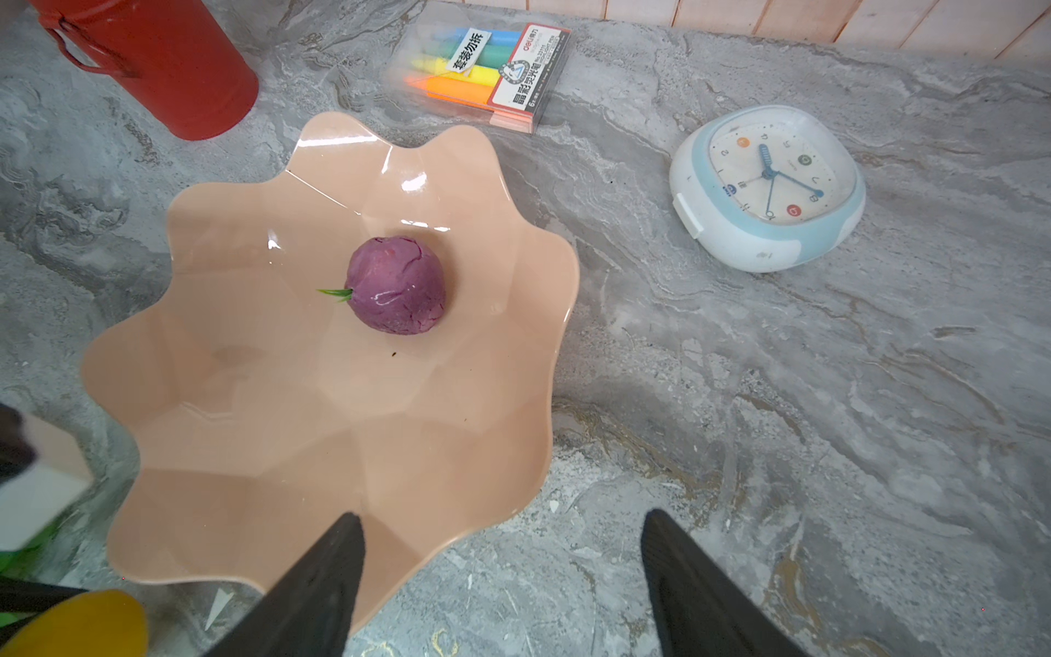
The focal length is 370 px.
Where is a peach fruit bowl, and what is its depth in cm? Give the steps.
Position in the image: (238, 512)
Opposite edges: (105, 331), (550, 401)
Size in the image = √((550 − 105)² + (401 − 331)²) = 450 px
Real size ≈ 23.7 cm
Distance = focal length × real size / size in the image = 370 × 23.7 / 450 = 19.5 cm
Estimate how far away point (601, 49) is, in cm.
31.9
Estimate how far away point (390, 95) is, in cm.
32.7
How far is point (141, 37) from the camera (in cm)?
26.1
